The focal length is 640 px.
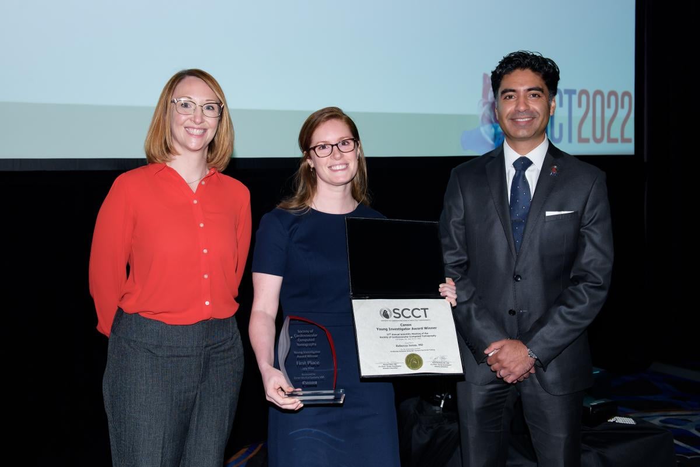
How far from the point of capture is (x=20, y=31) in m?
2.71

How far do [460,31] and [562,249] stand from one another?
2.17m

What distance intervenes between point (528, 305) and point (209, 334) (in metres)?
1.03

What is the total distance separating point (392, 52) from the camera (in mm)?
3650

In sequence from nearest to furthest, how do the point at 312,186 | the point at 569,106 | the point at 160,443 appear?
the point at 160,443 → the point at 312,186 → the point at 569,106

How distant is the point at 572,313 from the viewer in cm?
206

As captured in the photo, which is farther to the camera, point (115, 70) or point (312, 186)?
point (115, 70)

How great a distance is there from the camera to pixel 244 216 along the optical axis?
2.12 metres

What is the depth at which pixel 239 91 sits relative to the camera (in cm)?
326

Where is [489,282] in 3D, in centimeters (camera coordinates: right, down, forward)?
(47, 16, 215)

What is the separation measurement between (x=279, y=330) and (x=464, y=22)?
7.09 ft

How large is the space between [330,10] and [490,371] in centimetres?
221

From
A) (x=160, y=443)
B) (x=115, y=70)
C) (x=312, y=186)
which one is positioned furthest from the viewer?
(x=115, y=70)

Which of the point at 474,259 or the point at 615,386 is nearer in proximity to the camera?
the point at 474,259

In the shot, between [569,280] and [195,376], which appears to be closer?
[195,376]

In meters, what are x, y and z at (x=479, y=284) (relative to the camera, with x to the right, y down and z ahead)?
(0.44, 0.17, 2.17)

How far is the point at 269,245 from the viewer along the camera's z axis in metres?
1.93

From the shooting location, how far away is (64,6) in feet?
9.19

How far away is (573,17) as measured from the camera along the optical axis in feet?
14.0

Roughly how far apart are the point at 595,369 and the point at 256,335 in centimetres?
259

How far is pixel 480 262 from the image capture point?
2158mm

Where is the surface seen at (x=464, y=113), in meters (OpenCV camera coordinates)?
(0.69, -0.73, 3.90)

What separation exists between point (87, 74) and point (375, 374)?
201cm
